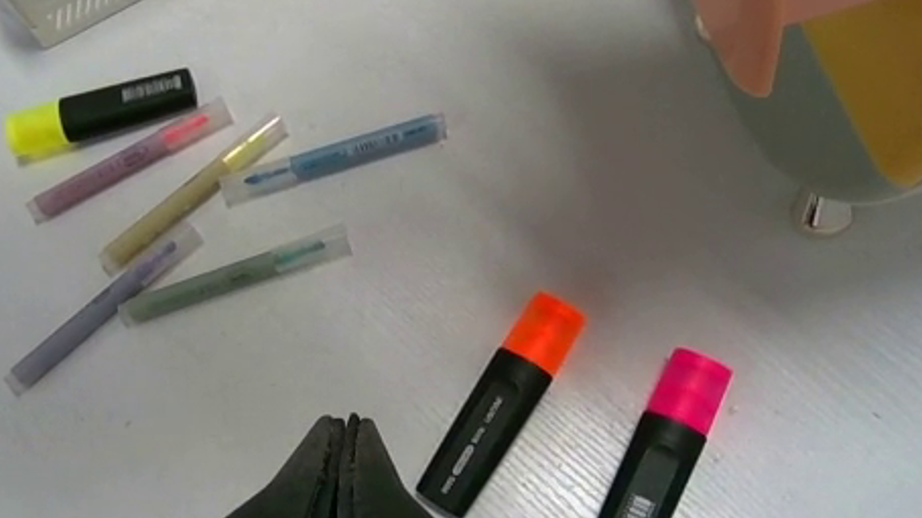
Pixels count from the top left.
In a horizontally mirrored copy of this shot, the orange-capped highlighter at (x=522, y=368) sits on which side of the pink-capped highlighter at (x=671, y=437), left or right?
right
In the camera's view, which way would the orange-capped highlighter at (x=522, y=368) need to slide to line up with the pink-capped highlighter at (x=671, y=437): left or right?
right
